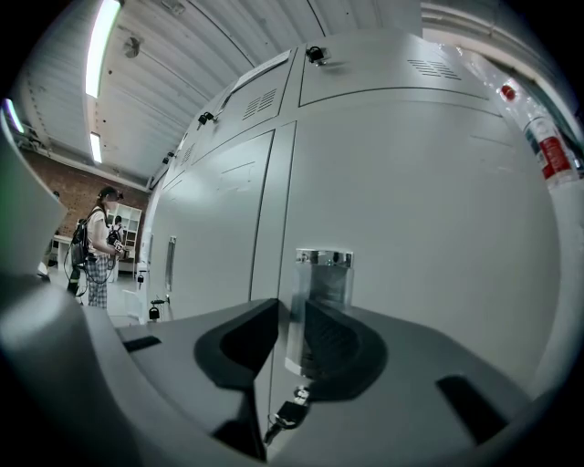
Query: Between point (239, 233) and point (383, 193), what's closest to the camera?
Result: Point (383, 193).
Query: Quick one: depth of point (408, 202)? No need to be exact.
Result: 8 cm.
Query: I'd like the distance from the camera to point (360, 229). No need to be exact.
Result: 9 cm.
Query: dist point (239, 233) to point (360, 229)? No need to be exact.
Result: 11 cm.
